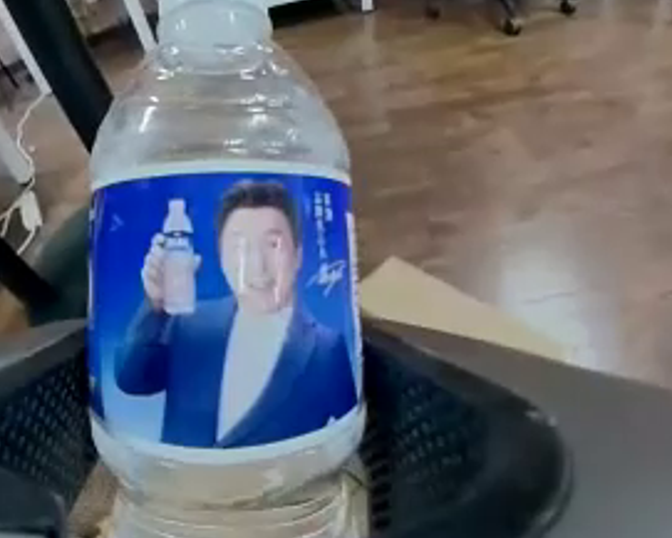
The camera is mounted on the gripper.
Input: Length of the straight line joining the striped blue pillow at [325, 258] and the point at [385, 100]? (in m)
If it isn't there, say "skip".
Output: skip
